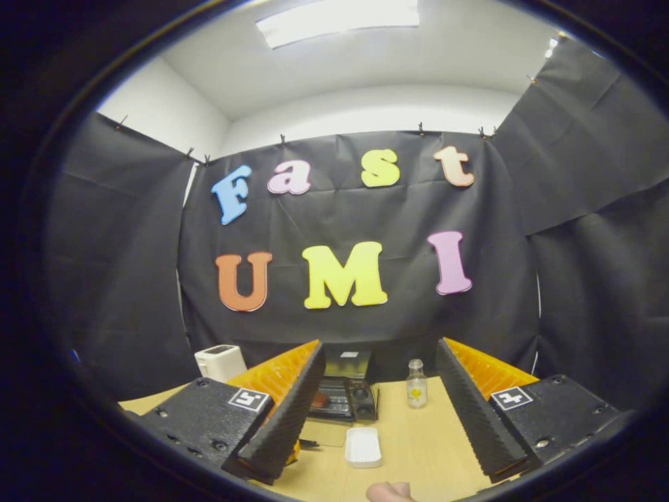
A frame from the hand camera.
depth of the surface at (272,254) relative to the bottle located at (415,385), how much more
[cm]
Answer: 54.3
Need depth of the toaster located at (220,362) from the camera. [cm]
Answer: 68.5
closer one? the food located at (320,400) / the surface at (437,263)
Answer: food located at (320,400)
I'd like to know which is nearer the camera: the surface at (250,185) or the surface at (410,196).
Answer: surface at (410,196)
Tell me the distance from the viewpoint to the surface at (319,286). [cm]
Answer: 95.4
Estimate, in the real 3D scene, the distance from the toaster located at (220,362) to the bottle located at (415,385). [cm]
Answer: 70.8
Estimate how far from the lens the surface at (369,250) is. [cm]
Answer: 96.0
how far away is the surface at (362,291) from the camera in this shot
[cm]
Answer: 91.9
